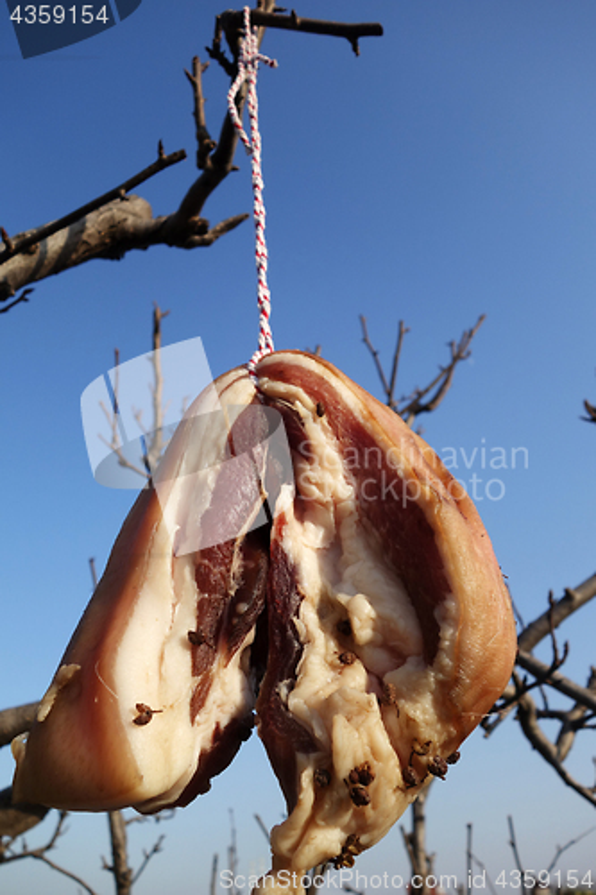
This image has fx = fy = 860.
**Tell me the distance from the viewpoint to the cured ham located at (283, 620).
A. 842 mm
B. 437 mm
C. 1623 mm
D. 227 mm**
B. 437 mm

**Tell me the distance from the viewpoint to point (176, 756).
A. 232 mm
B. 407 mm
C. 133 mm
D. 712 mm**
B. 407 mm

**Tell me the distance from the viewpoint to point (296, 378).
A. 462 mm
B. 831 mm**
A. 462 mm

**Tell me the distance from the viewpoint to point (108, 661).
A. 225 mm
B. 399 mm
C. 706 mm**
B. 399 mm

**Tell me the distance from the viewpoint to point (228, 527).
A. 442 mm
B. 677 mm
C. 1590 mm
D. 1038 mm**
A. 442 mm

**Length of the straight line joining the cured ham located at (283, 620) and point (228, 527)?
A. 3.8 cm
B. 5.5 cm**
B. 5.5 cm

